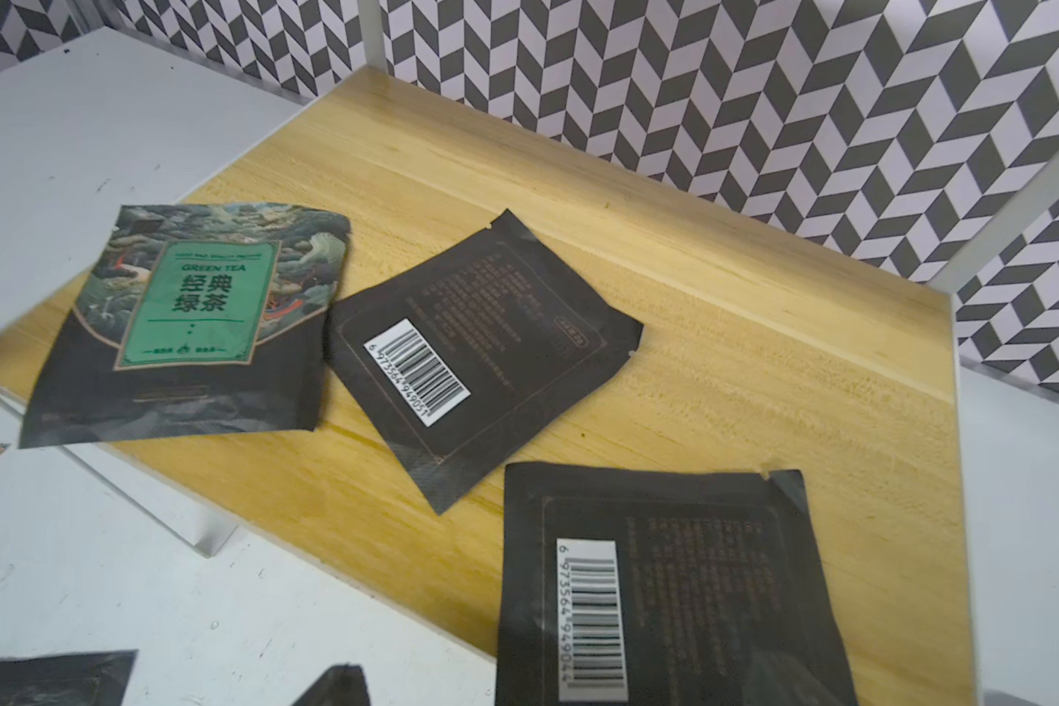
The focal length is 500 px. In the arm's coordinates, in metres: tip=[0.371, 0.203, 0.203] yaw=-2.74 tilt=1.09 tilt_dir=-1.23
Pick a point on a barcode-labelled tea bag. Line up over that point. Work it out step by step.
Barcode-labelled tea bag: pixel (665, 604)
Spot straight below the gripper: (514, 694)
Gap right in the image: about 0.039 m
Gap up in the image: about 0.020 m
Image right, in the arm's axes = (cos(yaw), sin(yaw)) = (cos(-2.74), sin(-2.74)) = (-0.920, -0.391)
Image up, in the arm's axes = (-sin(yaw), cos(yaw)) = (0.391, -0.920)
Move = gap right * image right + gap up * image up = 0.039 * (-0.920, -0.391) + 0.020 * (0.391, -0.920) = (-0.028, -0.034) m
Target = tip + move = (0.371, 0.203) + (-0.028, -0.034) = (0.343, 0.169) m
Length of the move = sqrt((-0.028)^2 + (-0.034)^2) = 0.044 m
Lined up to begin with (within 0.02 m)? 0.044 >= 0.02, so no
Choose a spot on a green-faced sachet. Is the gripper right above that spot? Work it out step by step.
Green-faced sachet: pixel (194, 318)
Spot straight below the gripper: (514, 694)
Gap right in the image: about -0.102 m
Gap up in the image: about 0.090 m
Image right, in the arm's axes = (cos(yaw), sin(yaw)) = (cos(-2.74), sin(-2.74)) = (-0.920, -0.391)
Image up, in the arm's axes = (-sin(yaw), cos(yaw)) = (0.391, -0.920)
Move = gap right * image right + gap up * image up = -0.102 * (-0.920, -0.391) + 0.090 * (0.391, -0.920) = (0.129, -0.043) m
Target = tip + move = (0.371, 0.203) + (0.129, -0.043) = (0.500, 0.160) m
Length of the move = sqrt(0.129^2 + (-0.043)^2) = 0.136 m
Lined up (within 0.02 m)? 0.136 >= 0.02, so no
